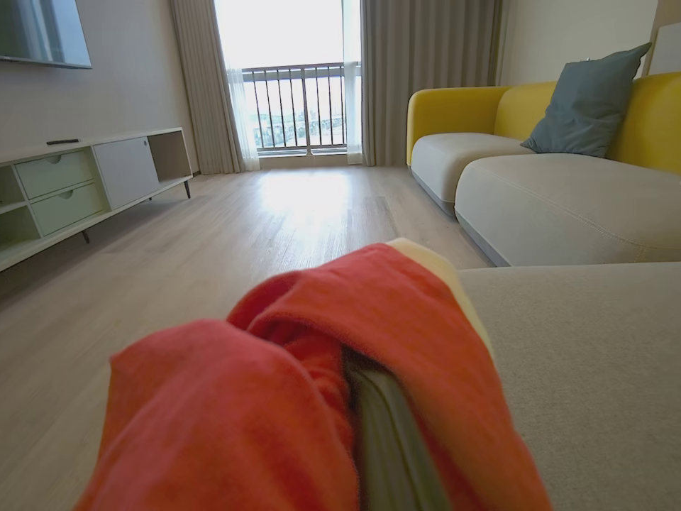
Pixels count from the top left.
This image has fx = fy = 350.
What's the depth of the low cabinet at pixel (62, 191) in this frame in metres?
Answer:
1.46 metres.
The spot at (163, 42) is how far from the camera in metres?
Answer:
2.95 metres.
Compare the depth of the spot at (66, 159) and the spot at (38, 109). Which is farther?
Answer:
The spot at (38, 109).
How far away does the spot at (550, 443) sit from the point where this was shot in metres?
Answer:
0.26 metres.
